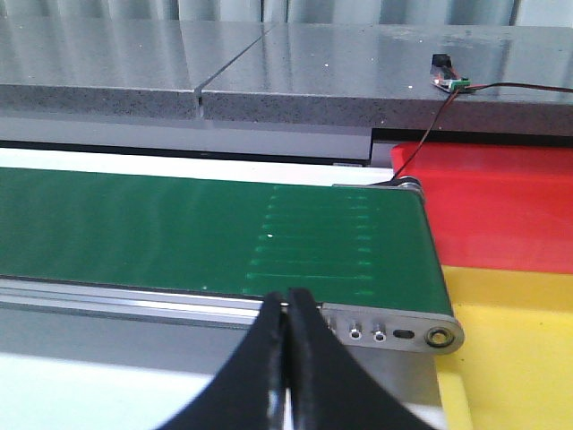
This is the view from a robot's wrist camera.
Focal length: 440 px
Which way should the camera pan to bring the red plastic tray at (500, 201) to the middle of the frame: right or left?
right
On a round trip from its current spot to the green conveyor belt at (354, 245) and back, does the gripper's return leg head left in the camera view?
yes
